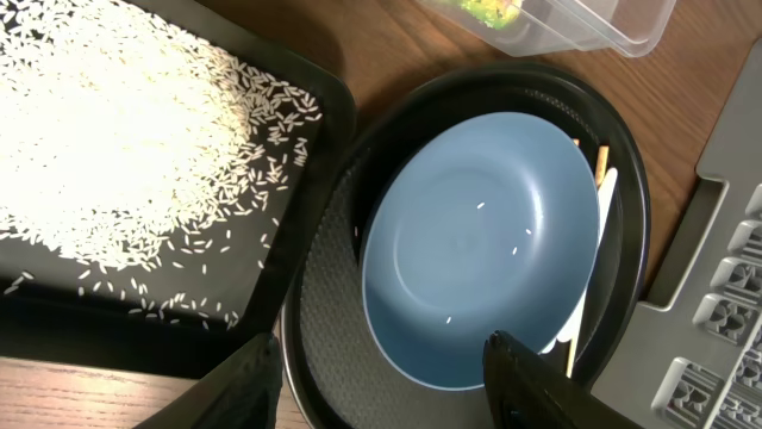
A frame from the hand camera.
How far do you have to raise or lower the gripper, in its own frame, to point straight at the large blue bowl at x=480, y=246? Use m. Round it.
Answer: 0.09m down.
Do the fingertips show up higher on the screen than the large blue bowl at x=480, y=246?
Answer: No.
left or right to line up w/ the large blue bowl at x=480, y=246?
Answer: Right.
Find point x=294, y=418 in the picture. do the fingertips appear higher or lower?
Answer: Higher.
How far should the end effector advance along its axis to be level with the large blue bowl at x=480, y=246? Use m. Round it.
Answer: 0.21m.
